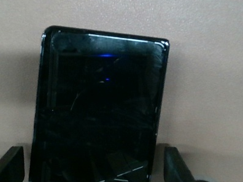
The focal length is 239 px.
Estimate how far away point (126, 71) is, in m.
0.130
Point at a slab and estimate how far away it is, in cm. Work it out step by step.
Location: (102, 103)
Endpoints: (35, 116), (157, 127)
Span in the image = √((157 - 35)² + (127 - 116)²) = 122 px
Physical span ≈ 7.0 cm
Distance = focal length · physical span / span in the image = 239 · 7.0 / 122 = 13.7 cm
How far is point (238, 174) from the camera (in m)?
0.150
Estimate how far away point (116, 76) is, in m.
0.131
